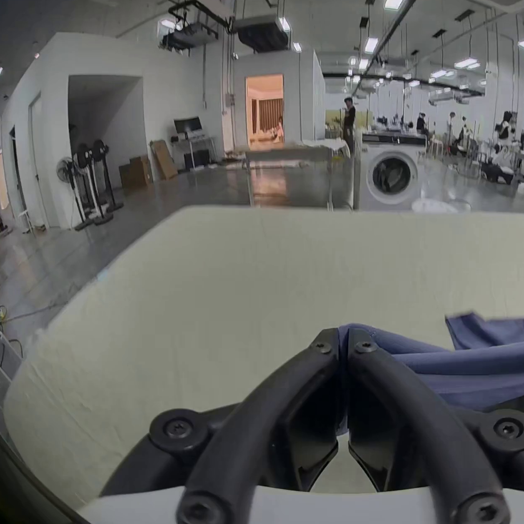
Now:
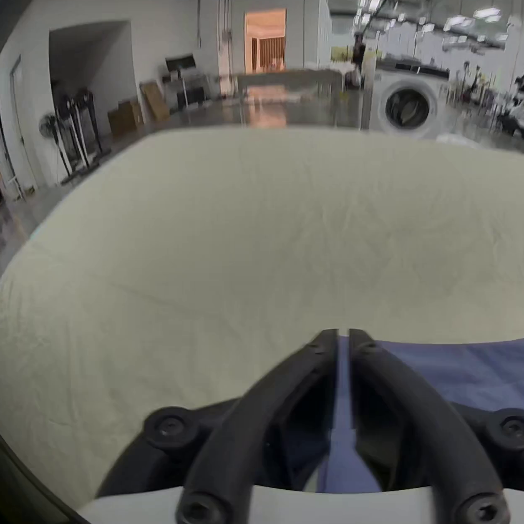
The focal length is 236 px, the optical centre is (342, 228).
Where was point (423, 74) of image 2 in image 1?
[403, 144]
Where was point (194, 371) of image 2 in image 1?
[265, 339]
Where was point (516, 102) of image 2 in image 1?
[498, 149]
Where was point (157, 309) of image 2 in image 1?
[240, 316]
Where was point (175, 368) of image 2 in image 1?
[255, 339]
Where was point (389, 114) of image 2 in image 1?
[377, 182]
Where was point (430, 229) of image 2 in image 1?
[382, 275]
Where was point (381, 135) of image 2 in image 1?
[366, 213]
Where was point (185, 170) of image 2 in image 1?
[230, 241]
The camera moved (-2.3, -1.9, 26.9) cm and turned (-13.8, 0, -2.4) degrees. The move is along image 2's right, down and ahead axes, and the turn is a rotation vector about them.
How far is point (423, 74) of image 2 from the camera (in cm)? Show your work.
Match in image 1: (403, 144)
Lens distortion: too large to triangulate
Depth by eye: about 143.1 cm
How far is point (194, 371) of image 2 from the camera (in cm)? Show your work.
Match in image 1: (265, 339)
Lens distortion: too large to triangulate
Depth by eye: about 14.2 cm
